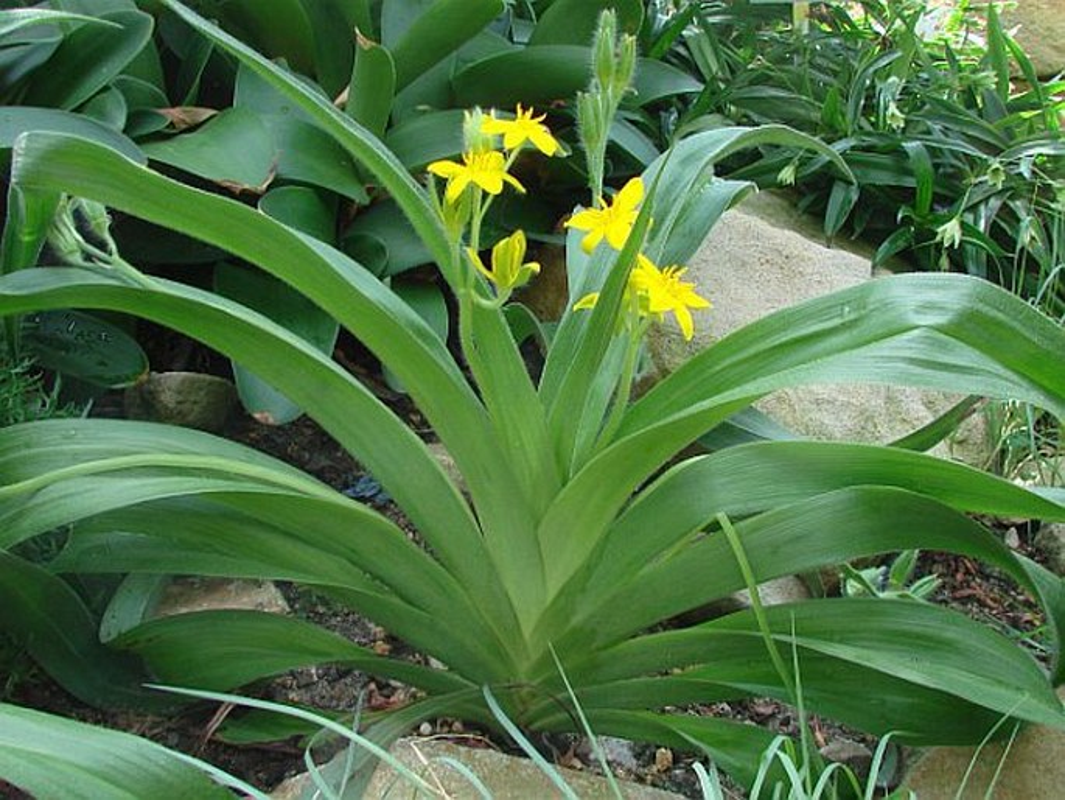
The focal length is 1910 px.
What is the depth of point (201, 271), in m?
1.688
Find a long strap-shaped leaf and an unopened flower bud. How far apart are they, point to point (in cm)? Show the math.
Long strap-shaped leaf: at (341, 304), depth ≈ 122.5 cm
Unopened flower bud: at (605, 49), depth ≈ 118.2 cm
Gap across the image ≈ 22.8 cm
Depth gap = 122.5 − 118.2 = 4.3 cm
Total distance = √(gap across the image² + depth gap²) = √(22.8² + 4.3²) = 23.2 cm
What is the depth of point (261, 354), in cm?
123.7
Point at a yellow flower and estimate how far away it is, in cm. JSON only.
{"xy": [658, 294], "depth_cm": 117.6}
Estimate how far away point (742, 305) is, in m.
1.846
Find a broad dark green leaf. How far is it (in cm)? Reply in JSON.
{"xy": [257, 651], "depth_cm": 130.4}
